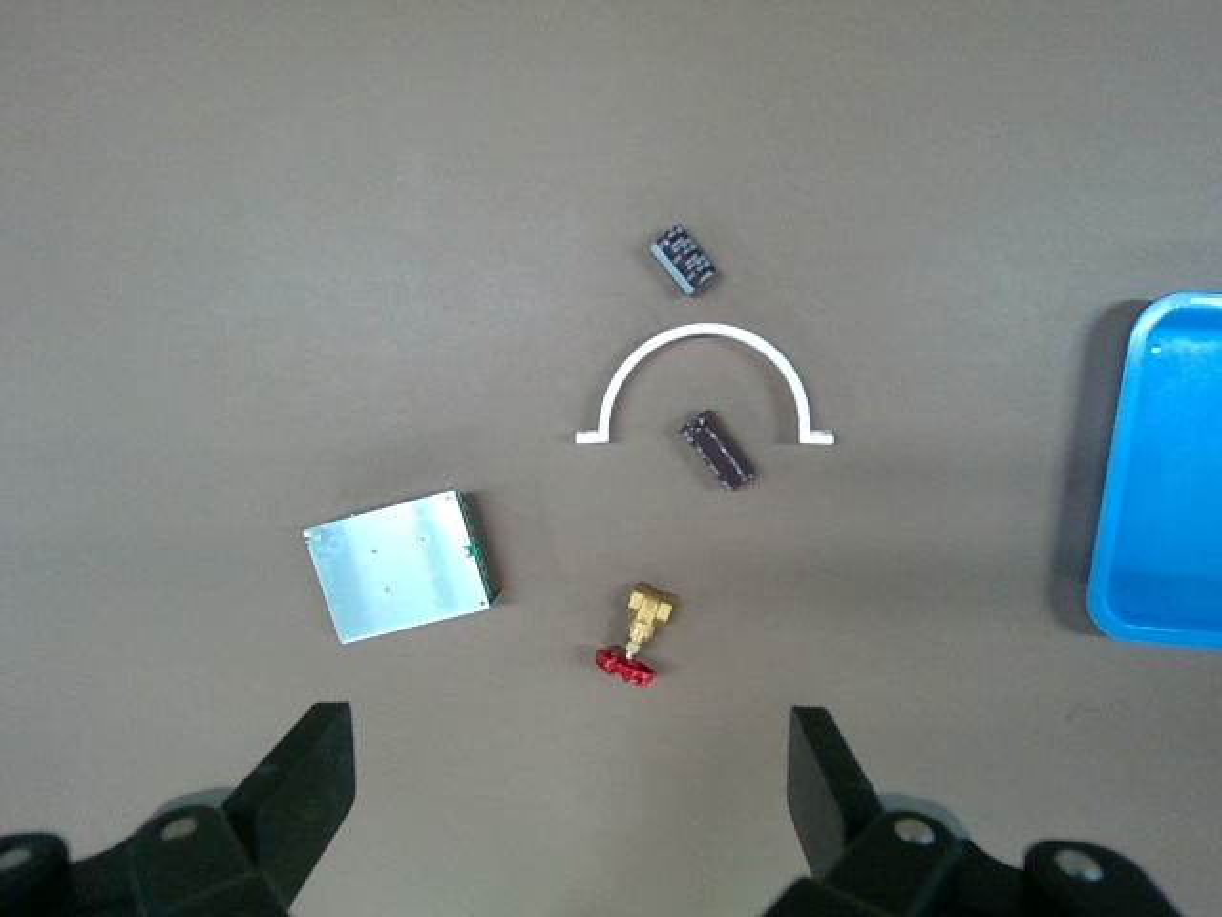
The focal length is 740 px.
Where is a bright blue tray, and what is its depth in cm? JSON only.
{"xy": [1156, 572], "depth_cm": 58.3}
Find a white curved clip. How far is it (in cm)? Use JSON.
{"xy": [707, 329], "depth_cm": 56.1}
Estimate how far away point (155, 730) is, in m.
0.658
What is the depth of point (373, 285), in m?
0.592
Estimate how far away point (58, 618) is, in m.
0.648
